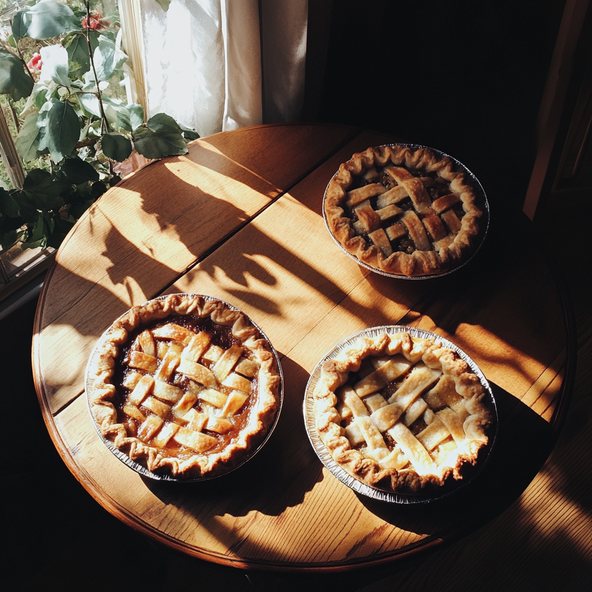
Grasp planning: width of the aluminum foil pie pan at (166, 474) in cm? No need to be exact.
Answer: 21
Grasp planning: width of the golden brown pie crust at (159, 399) in cm? No need to be exact.
Answer: 22
Grasp planning: width of the round wooden table in cm? No need to be exact.
Answer: 68
Grasp planning: width of the baked pie at (185, 385) in cm? No need to be exact.
Answer: 22
Please tell me the depth of the aluminum foil pie pan at (166, 474) as seen from the camera. Give it in cm. No need to be exact.
Answer: 95
